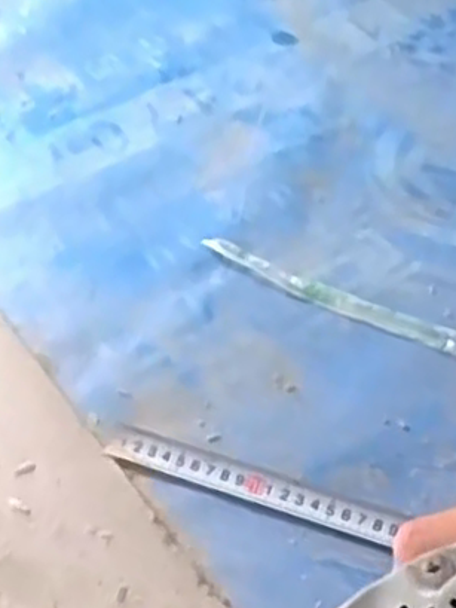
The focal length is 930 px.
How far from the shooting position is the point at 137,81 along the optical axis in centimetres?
87.2

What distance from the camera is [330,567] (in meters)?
0.53

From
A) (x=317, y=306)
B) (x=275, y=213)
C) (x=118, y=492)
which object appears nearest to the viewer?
(x=118, y=492)

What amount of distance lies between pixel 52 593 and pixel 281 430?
0.18 m

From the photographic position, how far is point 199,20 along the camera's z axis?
0.94 m

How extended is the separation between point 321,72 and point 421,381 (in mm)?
362

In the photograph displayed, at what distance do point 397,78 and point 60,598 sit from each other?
55.5cm

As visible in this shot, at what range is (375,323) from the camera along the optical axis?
2.188ft

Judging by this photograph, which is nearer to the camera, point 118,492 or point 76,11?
point 118,492

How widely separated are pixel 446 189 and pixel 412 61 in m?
0.17

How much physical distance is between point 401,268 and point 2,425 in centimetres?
31.2

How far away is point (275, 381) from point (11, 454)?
18.3cm

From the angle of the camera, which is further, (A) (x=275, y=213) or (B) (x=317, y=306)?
(A) (x=275, y=213)

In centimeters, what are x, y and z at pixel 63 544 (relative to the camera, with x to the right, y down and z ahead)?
(-9.9, 14.4, 54.3)

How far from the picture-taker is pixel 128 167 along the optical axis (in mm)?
790

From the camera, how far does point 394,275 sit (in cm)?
70.0

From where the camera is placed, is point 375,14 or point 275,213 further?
point 375,14

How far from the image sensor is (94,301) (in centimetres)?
68.8

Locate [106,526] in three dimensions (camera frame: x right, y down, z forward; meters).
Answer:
(-0.074, 0.135, 0.551)

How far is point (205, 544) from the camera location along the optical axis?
0.54 m

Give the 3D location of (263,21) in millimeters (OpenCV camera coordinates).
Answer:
(34, -256, 928)

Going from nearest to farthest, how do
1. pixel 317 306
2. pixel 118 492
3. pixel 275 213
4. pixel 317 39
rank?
pixel 118 492
pixel 317 306
pixel 275 213
pixel 317 39

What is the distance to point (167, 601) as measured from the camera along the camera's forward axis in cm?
51.0
